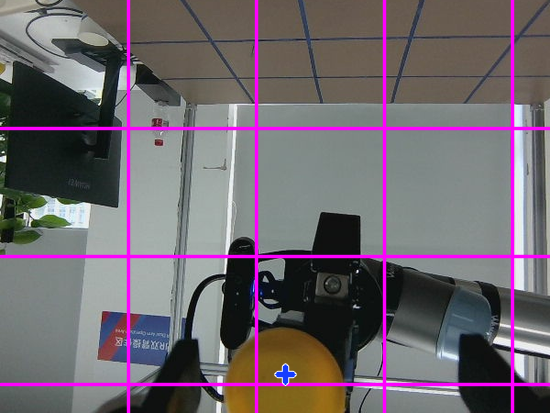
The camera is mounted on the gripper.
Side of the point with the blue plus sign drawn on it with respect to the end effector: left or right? left
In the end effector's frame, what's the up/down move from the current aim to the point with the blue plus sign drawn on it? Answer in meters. 0.016 m down
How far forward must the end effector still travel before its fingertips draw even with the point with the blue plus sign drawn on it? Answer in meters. ~0.008 m
